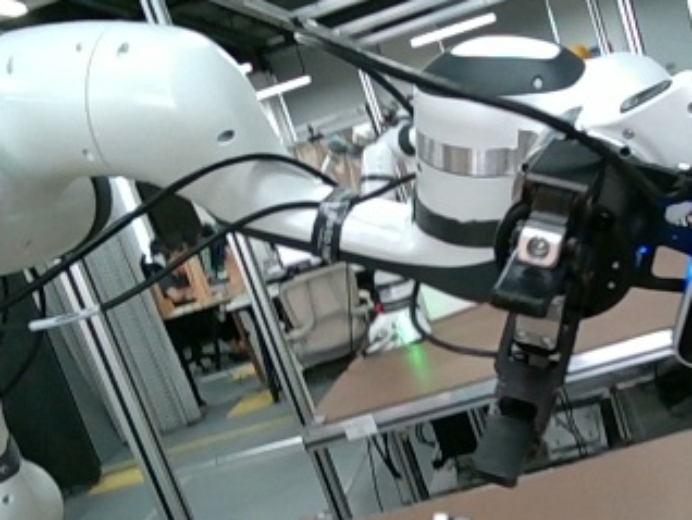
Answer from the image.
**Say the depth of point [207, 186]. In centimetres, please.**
57.3

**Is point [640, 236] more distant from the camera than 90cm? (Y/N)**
N.

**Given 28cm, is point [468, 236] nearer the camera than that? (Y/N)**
N.

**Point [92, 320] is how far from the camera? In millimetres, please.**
1463

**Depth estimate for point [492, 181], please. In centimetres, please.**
45.7

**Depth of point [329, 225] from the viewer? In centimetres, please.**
53.7

